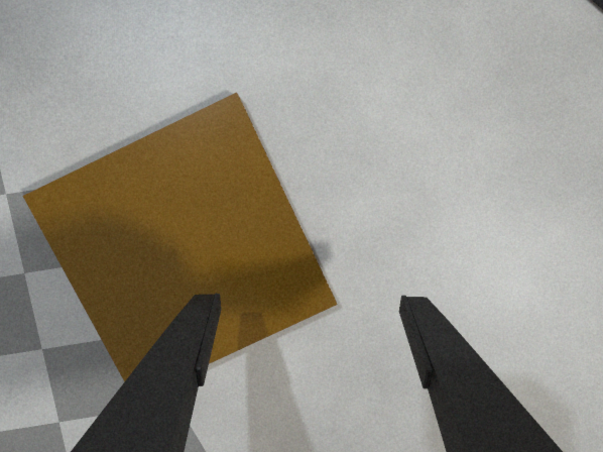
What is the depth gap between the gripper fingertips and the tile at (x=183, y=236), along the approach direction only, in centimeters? The tile at (x=183, y=236): 3 cm.
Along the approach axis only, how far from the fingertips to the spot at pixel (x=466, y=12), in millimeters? Something like 75 mm.
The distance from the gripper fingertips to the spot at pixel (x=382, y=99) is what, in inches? 3 in, roughly.
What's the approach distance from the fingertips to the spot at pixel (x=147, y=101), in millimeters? 60 mm forward.
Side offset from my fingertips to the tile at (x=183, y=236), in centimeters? Estimate: 5 cm to the left.
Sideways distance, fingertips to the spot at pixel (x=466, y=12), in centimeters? Estimate: 6 cm to the right.
